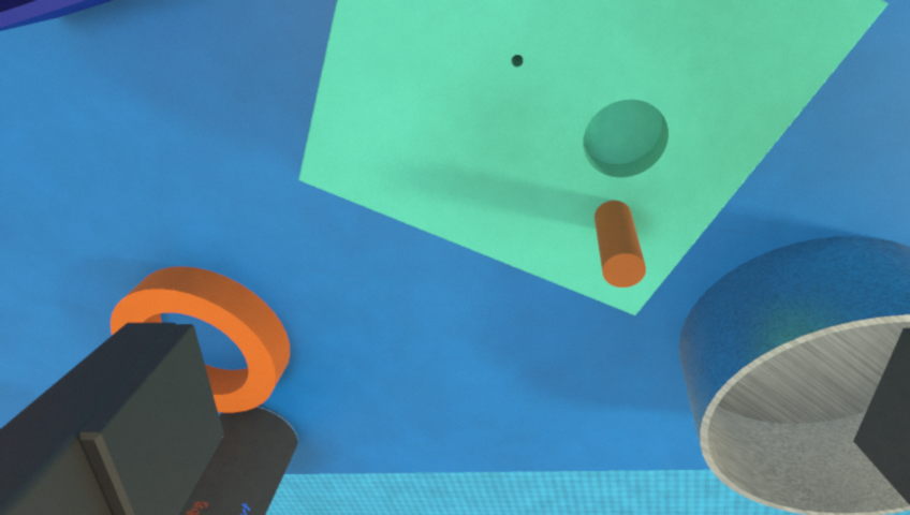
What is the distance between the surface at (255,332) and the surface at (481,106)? 222 mm
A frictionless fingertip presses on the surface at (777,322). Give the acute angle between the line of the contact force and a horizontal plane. 1°
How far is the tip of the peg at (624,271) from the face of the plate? 36 mm
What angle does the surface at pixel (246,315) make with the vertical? 1°
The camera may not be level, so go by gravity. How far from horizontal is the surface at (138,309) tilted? 0°
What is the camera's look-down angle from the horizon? 55°
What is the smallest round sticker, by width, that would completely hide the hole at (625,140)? 29 mm
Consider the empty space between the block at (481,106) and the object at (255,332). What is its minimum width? 141 mm
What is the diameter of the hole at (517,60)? 4 mm
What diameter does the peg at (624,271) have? 14 mm
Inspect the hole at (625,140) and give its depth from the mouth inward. 12 mm
